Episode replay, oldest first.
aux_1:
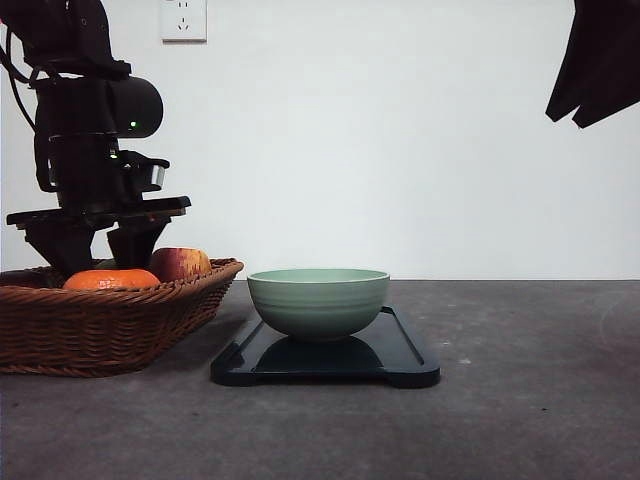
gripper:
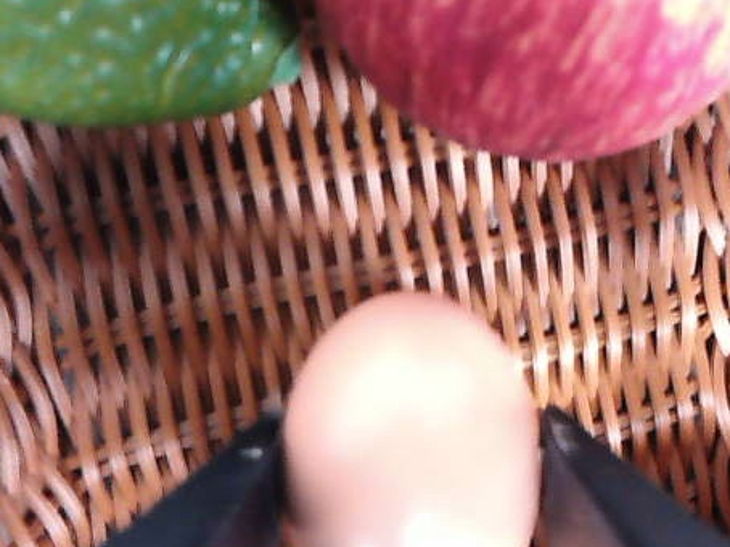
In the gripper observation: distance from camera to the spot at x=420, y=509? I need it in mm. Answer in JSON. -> {"answer_mm": 107}
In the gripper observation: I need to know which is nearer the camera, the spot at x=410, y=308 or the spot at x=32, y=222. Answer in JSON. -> {"answer": "spot at x=410, y=308"}
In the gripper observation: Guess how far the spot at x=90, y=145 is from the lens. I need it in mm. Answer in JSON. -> {"answer_mm": 136}
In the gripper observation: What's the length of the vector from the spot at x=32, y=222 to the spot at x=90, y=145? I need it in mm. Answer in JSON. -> {"answer_mm": 18}
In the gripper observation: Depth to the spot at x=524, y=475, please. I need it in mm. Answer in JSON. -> {"answer_mm": 113}
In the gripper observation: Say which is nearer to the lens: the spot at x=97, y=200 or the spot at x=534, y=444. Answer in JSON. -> {"answer": "spot at x=534, y=444"}
